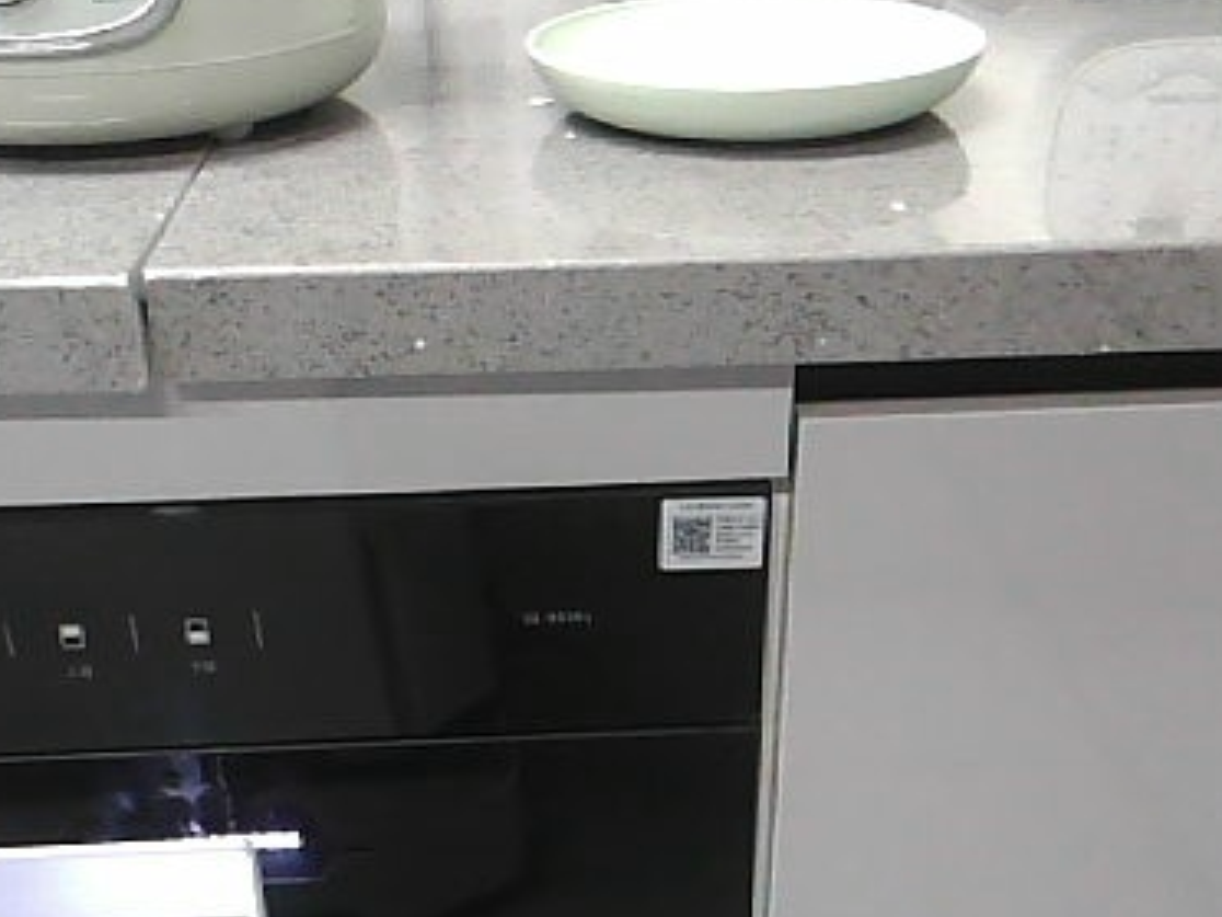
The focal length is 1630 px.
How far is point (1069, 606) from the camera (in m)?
0.634
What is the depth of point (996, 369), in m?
0.588
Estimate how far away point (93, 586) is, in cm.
61.2
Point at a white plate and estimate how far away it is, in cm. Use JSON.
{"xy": [750, 64], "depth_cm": 75.9}
